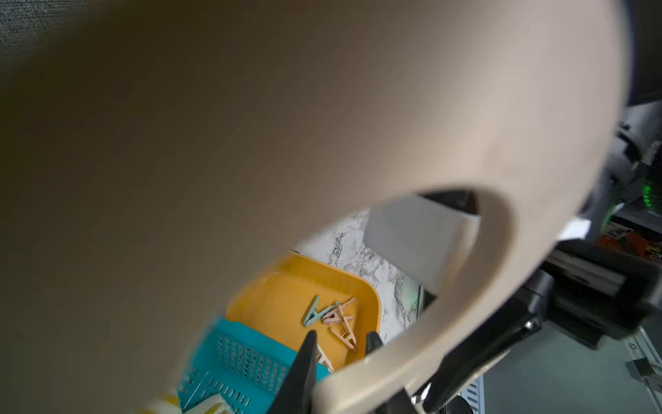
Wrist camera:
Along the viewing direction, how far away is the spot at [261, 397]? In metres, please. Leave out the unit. 0.335
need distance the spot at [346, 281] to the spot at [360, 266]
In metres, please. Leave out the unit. 0.087
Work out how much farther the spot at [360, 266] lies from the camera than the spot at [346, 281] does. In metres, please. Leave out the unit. 0.079
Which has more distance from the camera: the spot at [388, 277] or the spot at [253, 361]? spot at [388, 277]
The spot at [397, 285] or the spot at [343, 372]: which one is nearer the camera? spot at [343, 372]
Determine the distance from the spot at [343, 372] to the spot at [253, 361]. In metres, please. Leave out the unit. 0.306
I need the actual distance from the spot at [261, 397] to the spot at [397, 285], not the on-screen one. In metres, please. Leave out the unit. 0.318
